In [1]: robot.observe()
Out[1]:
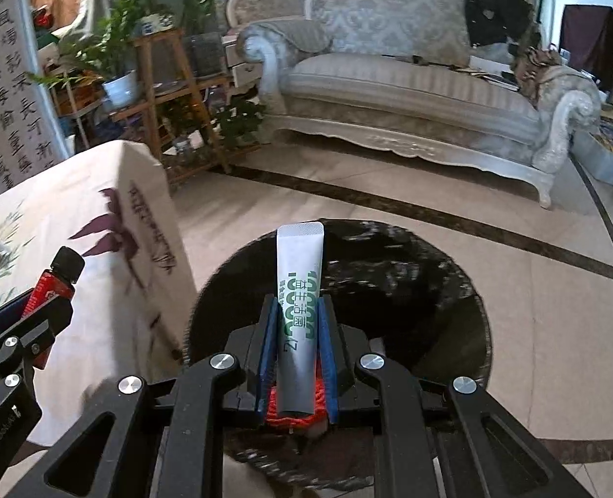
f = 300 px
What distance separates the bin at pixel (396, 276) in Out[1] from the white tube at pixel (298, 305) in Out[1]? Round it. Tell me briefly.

20 cm

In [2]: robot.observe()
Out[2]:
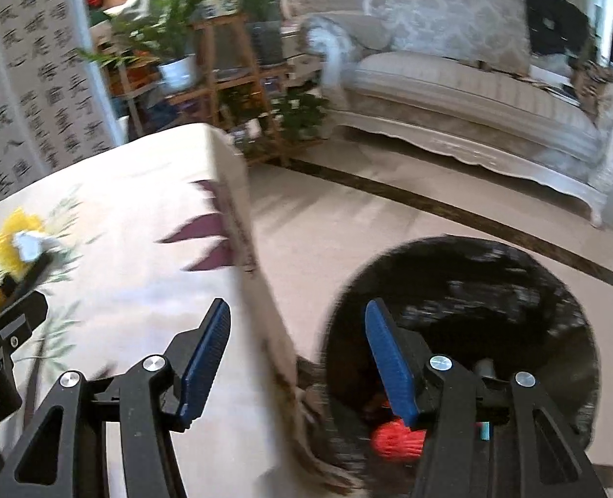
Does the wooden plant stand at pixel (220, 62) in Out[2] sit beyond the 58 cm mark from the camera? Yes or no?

yes

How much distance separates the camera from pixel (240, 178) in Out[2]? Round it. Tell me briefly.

Roughly 51 cm from the viewpoint.

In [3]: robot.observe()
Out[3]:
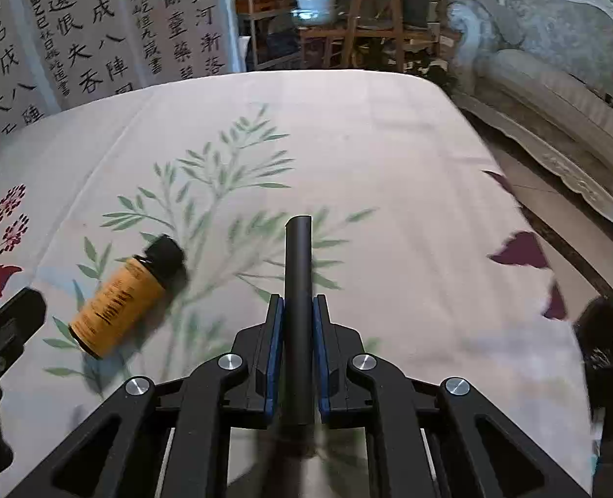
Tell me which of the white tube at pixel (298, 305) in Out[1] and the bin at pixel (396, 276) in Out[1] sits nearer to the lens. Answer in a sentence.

That would be the white tube.

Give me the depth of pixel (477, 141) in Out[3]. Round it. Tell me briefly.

Roughly 22 cm.

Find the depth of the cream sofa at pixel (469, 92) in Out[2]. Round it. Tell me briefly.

Somewhere near 103 cm.

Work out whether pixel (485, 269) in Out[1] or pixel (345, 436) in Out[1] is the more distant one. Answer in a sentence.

Pixel (485, 269) in Out[1] is farther.

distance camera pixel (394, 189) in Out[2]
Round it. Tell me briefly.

Depth: 128 cm.

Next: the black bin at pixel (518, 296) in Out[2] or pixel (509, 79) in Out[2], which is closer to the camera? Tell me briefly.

Going with the black bin at pixel (518, 296) in Out[2].

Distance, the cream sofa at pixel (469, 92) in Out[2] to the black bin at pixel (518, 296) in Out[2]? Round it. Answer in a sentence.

I'd say 117 cm.

